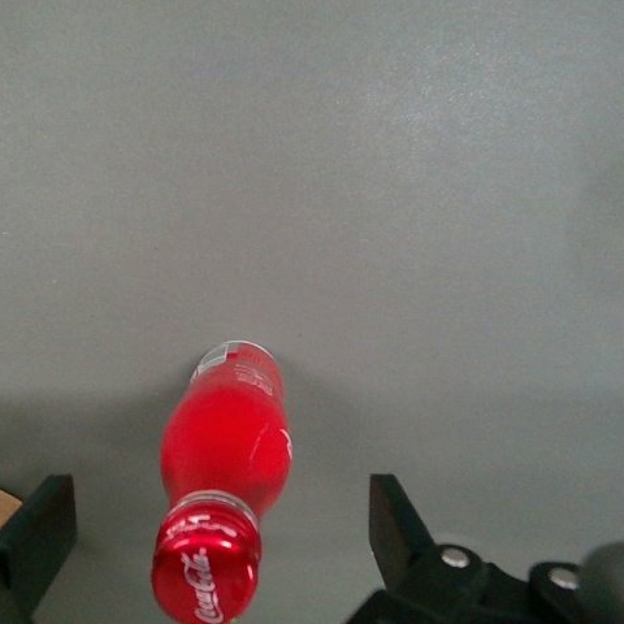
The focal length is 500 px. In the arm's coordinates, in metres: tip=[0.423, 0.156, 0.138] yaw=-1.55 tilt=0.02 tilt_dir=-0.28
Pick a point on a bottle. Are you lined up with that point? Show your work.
Bottle: at (225, 447)
Going straight down, the gripper lands at: (216, 484)
Gap right in the image ~ 0.002 m
Gap up in the image ~ 0.009 m
Image right, in the arm's axes = (cos(yaw), sin(yaw)) = (cos(-1.55), sin(-1.55)) = (0.021, -1.000)
Image up, in the arm's axes = (-sin(yaw), cos(yaw)) = (1.000, 0.021)
Move = gap right * image right + gap up * image up = 0.002 * (0.021, -1.000) + 0.009 * (1.000, 0.021) = (0.009, -0.002) m
New position = tip + move = (0.423, 0.156) + (0.009, -0.002) = (0.432, 0.154) m
Length of the move = sqrt(0.009**2 + (-0.002)**2) = 0.009 m
Lined up (within 0.02 m)? 0.009 < 0.02, so yes
